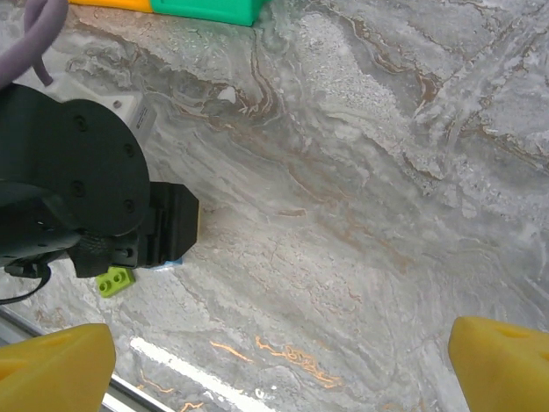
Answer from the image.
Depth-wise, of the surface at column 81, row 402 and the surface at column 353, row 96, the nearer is the surface at column 81, row 402.
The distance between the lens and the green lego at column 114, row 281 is 32 cm.
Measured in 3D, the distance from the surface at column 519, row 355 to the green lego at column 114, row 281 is 32 cm.
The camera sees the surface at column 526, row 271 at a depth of 26 cm.
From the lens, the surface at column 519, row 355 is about 7 cm away.
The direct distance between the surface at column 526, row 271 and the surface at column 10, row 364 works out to 32 cm.
